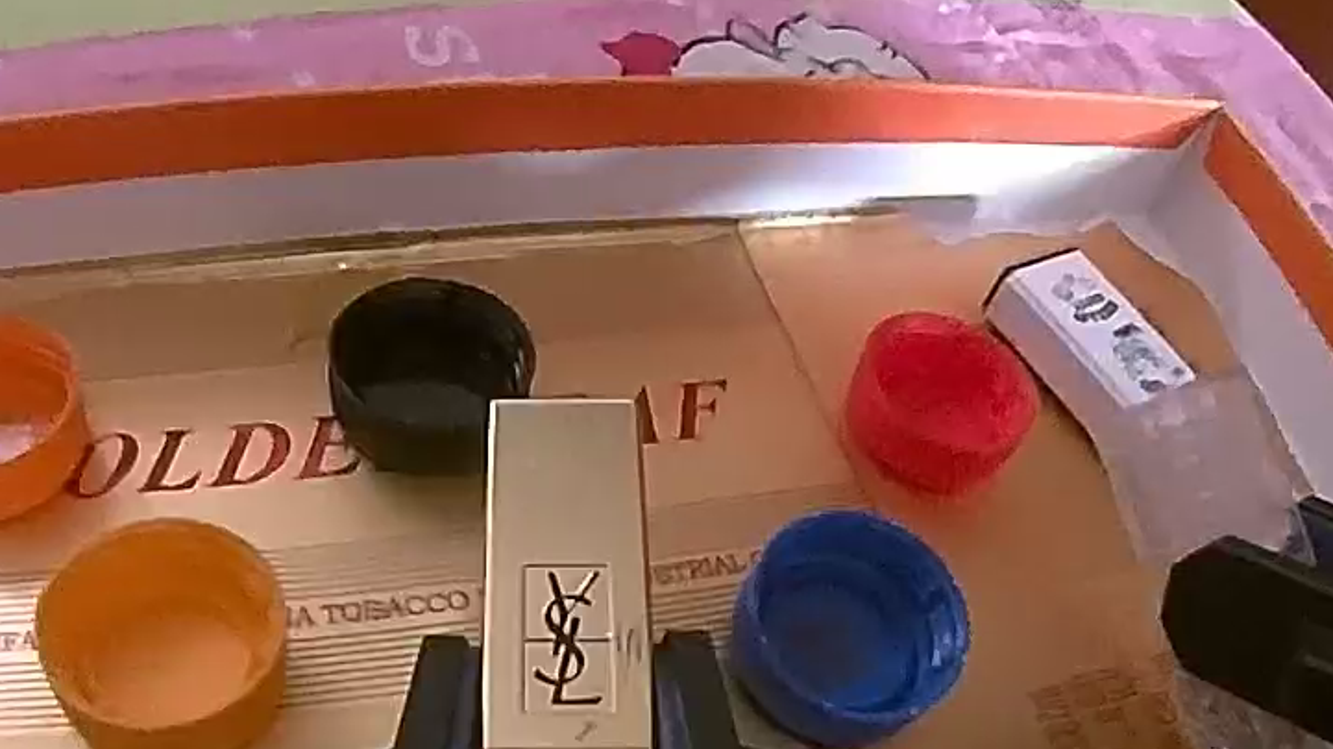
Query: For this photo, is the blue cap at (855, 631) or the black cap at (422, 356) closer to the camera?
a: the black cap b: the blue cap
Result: b
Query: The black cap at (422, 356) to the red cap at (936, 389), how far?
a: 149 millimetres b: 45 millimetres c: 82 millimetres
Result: c
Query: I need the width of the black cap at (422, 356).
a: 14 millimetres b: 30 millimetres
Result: b
